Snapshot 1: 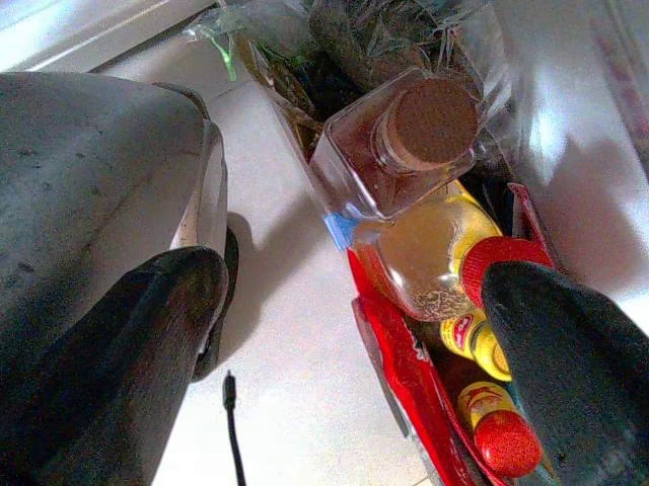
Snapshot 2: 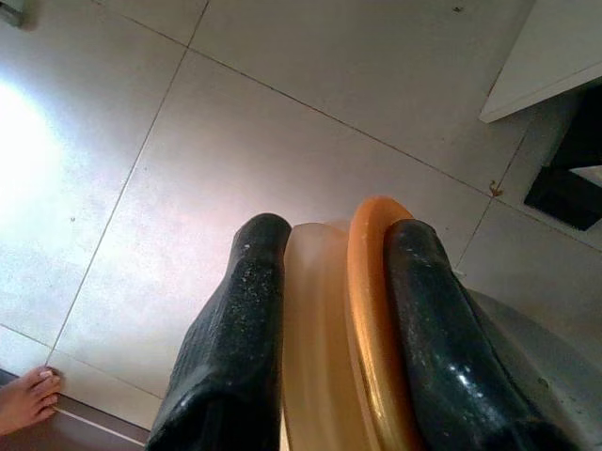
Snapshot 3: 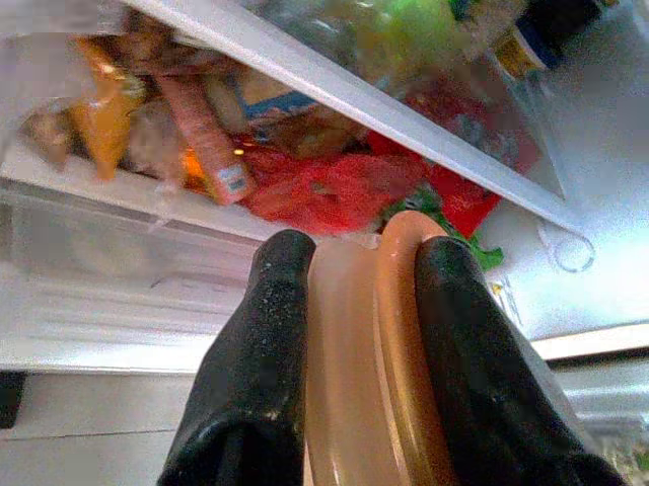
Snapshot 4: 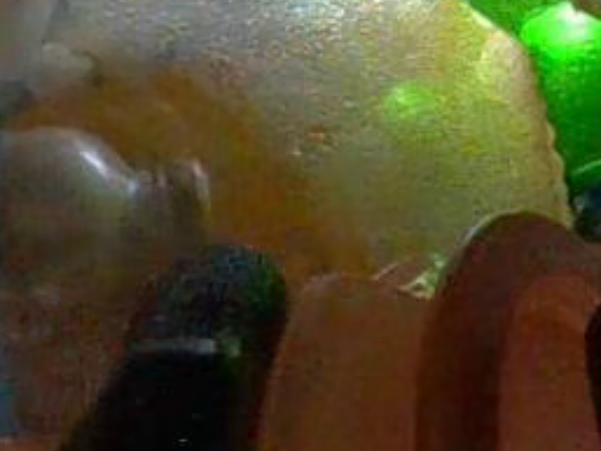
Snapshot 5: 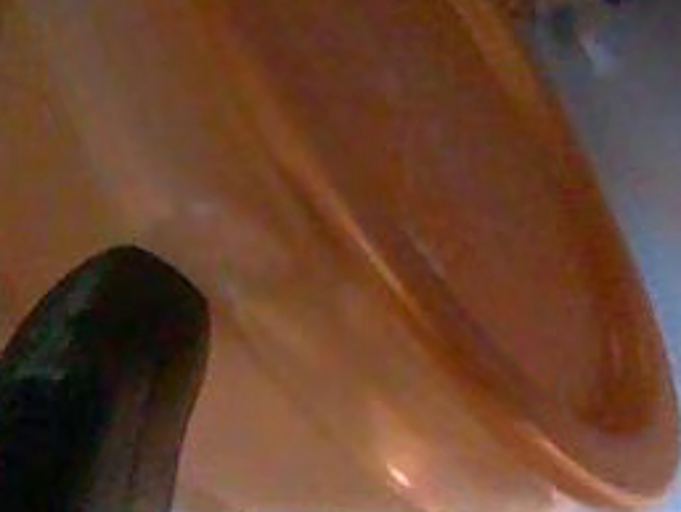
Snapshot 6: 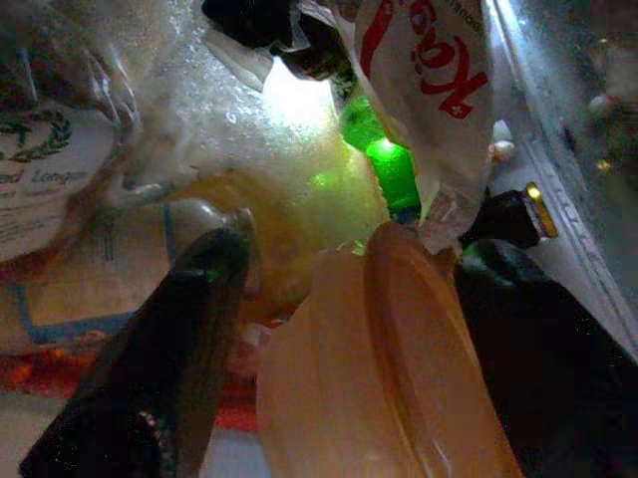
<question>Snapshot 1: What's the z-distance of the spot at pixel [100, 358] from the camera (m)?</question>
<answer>approx. 0.060 m</answer>
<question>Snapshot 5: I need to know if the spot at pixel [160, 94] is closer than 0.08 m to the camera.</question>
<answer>no</answer>
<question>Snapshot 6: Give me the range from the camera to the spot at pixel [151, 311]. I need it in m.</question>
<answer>approx. 0.068 m</answer>
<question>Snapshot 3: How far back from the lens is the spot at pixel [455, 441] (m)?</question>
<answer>approx. 0.061 m</answer>
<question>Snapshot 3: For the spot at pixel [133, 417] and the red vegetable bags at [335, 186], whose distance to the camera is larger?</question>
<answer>the spot at pixel [133, 417]</answer>
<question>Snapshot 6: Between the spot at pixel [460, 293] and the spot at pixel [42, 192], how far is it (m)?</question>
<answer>approx. 0.140 m</answer>
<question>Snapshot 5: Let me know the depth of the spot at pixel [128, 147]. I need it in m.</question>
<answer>approx. 0.111 m</answer>
